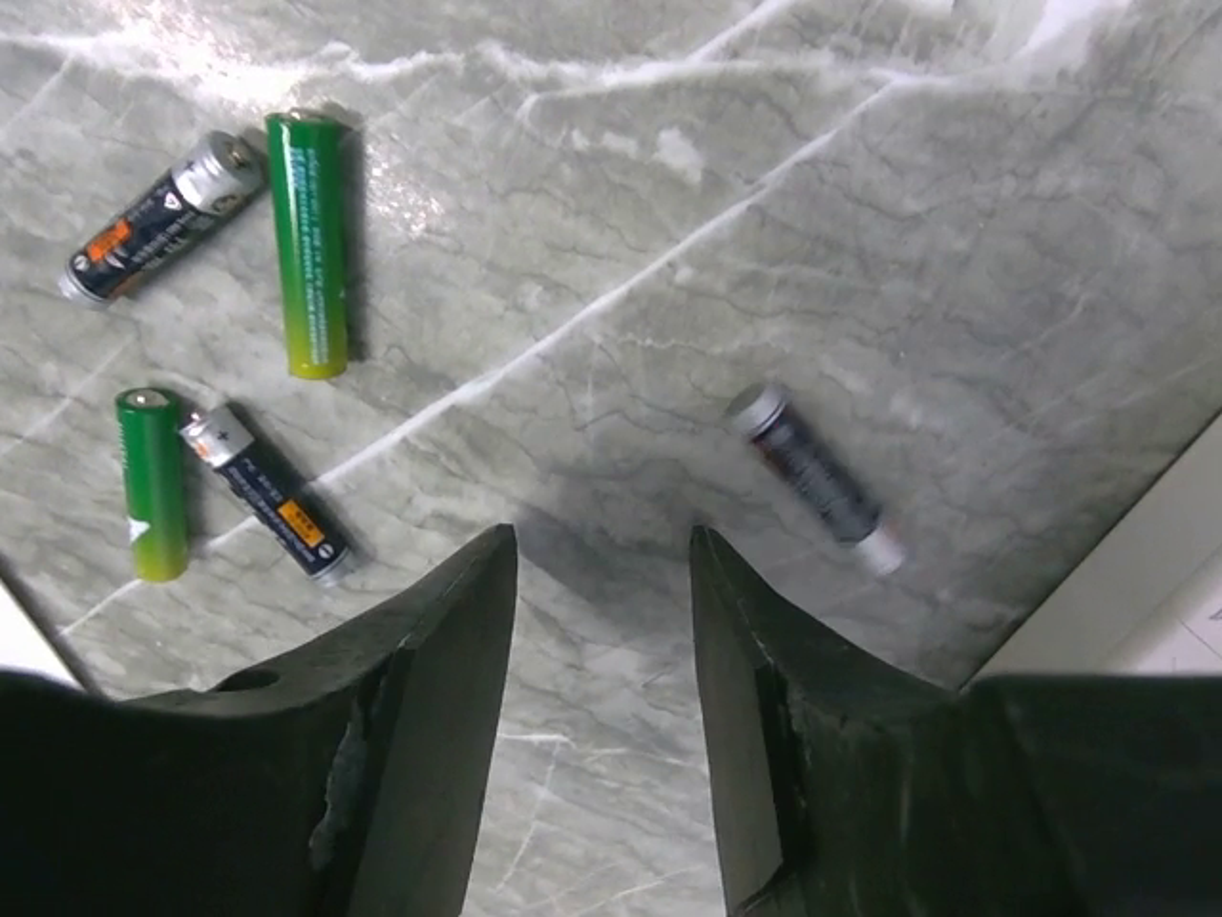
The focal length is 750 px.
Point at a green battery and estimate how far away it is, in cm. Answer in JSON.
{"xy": [302, 138], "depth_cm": 11.4}
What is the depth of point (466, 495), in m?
0.152
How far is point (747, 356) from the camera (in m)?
0.131
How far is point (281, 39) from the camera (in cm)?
11.6
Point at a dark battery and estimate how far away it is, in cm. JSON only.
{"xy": [205, 190], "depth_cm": 11.9}
